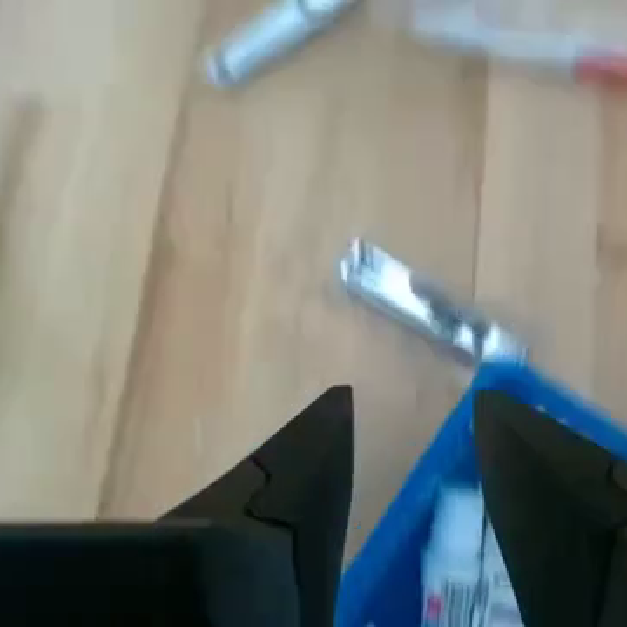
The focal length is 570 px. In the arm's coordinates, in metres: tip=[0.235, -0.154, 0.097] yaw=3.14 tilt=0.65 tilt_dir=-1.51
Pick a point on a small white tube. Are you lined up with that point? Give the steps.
Small white tube: at (284, 32)
Going straight down, the gripper lands at: (408, 454)
Offset right in the picture ≈ -0.051 m
Offset up in the picture ≈ 0.185 m
Picture right, in the arm's axes = (cos(yaw), sin(yaw)) = (cos(3.14), sin(3.14)) = (-1.000, 0.002)
Picture up, in the arm's axes = (-sin(yaw), cos(yaw)) = (-0.002, -1.000)
Move = offset right × picture right + offset up × picture up = -0.051 × (-1.000, 0.002) + 0.185 × (-0.002, -1.000) = (0.051, -0.185) m
New position = tip + move = (0.235, -0.154) + (0.051, -0.185) = (0.286, -0.339) m
Length of the move = √(0.051² + (-0.185)²) = 0.192 m
Lined up (within 0.02 m)? 0.192 ≥ 0.02, so no
